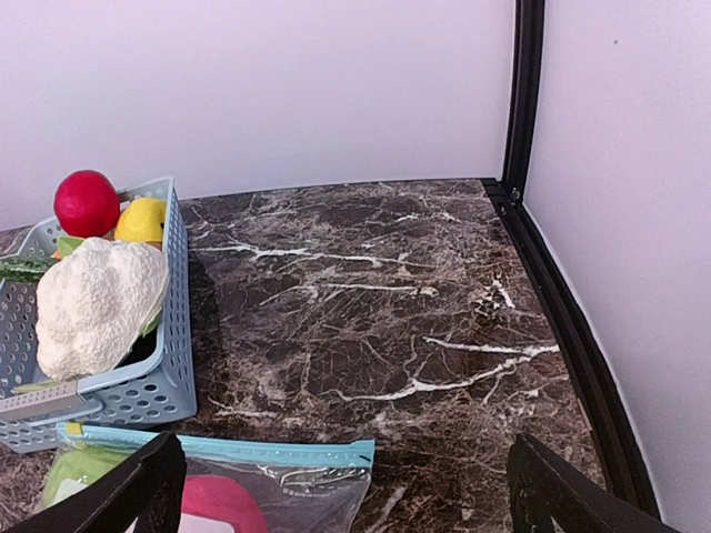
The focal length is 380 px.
Prompt: In the approach direction, what's the distance between the fingertips and the green fruit near (20,269)?
Response: About 195 mm

Prompt: What is the projected distance from the fingertips to the blue strip along the approach direction?
Response: About 67 mm

Prompt: Would the hand remain short of the yellow food near (141,221) following a 100 mm forward move along its axis?
Response: Yep

Prompt: Should the end effector go left or right so it's aligned with the yellow food near (141,221)?
Response: Left

Prompt: hand lined up w/ the blue strip to within 35 mm?
Response: Nope

